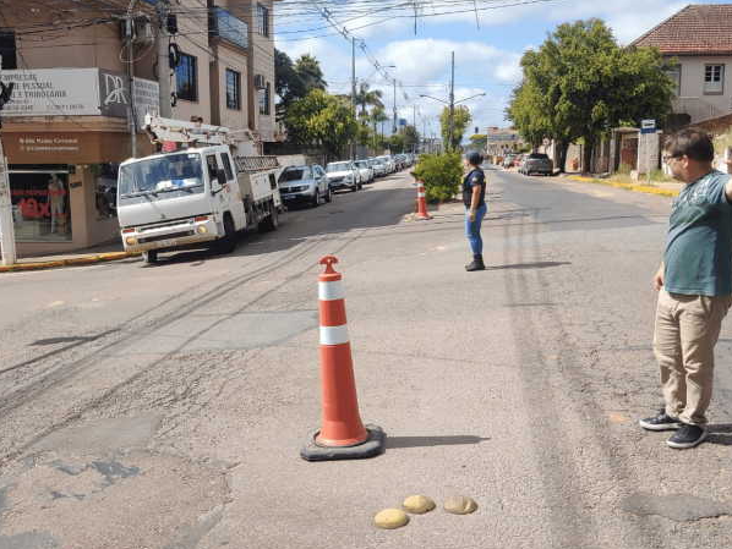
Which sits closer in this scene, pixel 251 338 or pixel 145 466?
pixel 145 466

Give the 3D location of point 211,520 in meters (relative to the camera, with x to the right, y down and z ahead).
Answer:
(-0.76, 1.21, 3.75)

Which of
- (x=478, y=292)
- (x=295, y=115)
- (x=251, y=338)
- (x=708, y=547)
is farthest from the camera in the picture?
(x=295, y=115)

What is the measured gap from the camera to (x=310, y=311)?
865 cm

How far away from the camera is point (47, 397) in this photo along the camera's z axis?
6.00 m

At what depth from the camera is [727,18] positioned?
142 feet

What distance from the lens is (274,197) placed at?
21153mm

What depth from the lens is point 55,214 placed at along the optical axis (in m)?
21.1

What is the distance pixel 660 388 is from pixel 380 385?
1.99 m

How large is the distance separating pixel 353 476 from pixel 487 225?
42.1 ft

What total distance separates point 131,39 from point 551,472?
18383 millimetres

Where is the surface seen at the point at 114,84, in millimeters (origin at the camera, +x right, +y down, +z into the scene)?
(-6786, -5120, 20169)

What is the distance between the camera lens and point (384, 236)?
16496 millimetres

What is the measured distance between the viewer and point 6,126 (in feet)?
66.1

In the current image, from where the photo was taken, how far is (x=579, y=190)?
90.6 feet

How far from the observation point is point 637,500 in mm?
3668

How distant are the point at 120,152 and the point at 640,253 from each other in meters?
15.5

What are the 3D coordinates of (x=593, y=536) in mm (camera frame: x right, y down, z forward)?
(1000, 1152, 3367)

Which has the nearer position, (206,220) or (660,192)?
(206,220)

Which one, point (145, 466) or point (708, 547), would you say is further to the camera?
point (145, 466)

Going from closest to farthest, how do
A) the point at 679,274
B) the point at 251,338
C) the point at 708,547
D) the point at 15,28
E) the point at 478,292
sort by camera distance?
the point at 708,547 → the point at 679,274 → the point at 251,338 → the point at 478,292 → the point at 15,28

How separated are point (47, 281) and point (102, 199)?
843 cm

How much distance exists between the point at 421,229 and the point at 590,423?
42.2 feet
